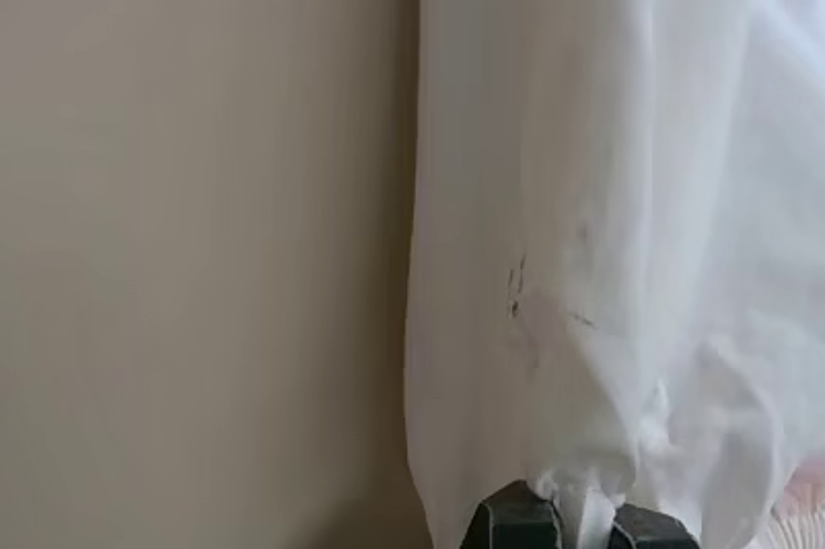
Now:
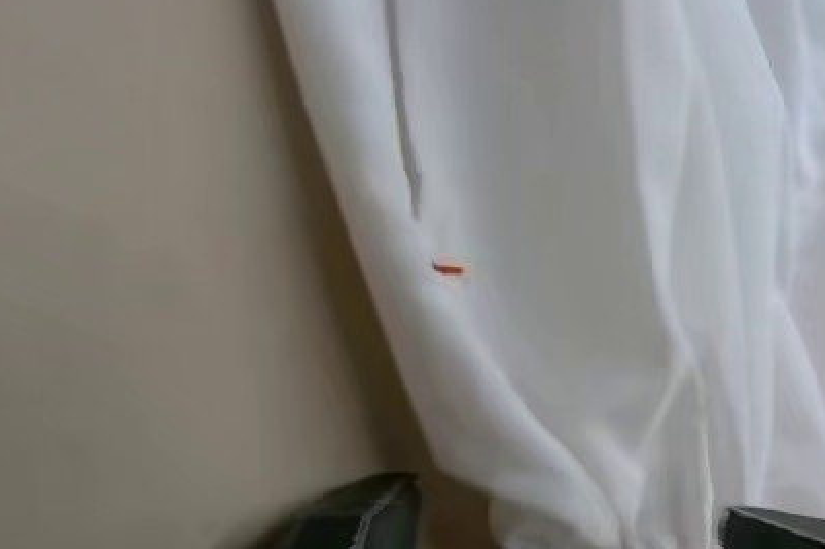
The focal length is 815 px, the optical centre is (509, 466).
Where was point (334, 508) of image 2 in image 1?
on the gripper
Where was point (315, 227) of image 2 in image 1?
moved
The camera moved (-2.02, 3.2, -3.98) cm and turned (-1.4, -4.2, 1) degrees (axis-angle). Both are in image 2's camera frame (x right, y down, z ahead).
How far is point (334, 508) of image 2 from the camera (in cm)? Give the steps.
Same point in image 1: it moves with the camera, so can't triangulate
Estimated depth ~ 8.2 cm
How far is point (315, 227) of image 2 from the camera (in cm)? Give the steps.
Same point in image 1: it moved, so can't triangulate
Estimated depth ~ 9.1 cm
